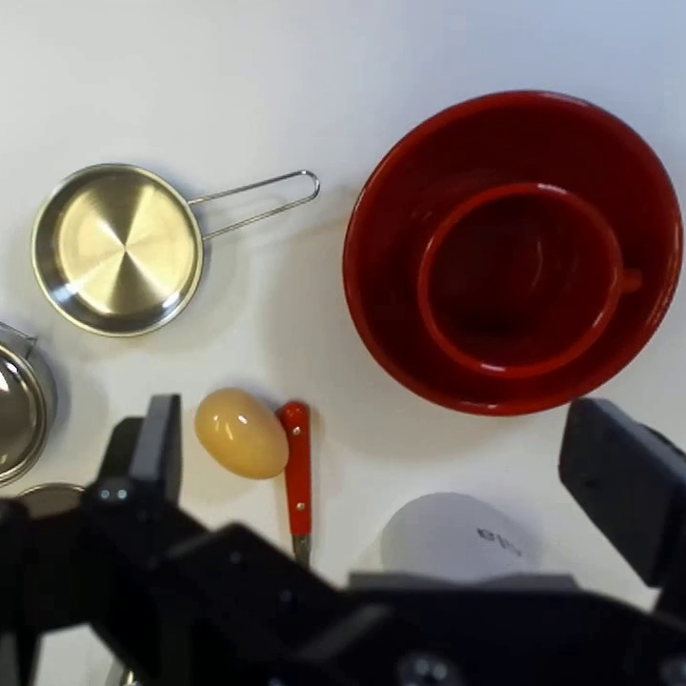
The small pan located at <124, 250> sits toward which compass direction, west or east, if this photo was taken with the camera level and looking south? east
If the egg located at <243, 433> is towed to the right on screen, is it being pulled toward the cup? yes
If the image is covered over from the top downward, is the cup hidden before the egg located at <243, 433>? no
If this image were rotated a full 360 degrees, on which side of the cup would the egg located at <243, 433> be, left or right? left
